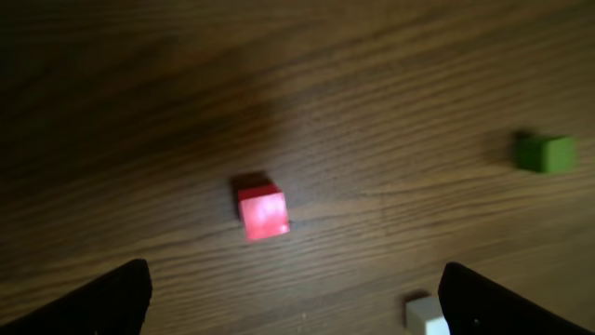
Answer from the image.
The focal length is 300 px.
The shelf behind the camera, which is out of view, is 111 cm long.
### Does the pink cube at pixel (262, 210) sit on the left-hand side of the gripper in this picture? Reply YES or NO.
YES

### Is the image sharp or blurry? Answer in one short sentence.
The image is rather blurry.

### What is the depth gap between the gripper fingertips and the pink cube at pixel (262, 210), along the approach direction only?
~7.8 cm

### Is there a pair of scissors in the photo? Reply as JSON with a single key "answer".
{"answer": "no"}

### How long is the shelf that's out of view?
111 cm

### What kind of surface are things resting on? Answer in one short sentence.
They are resting on a brown surface with a wood grain.

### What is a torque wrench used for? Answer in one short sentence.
It is used to tighten nuts and bolts to a set torque.

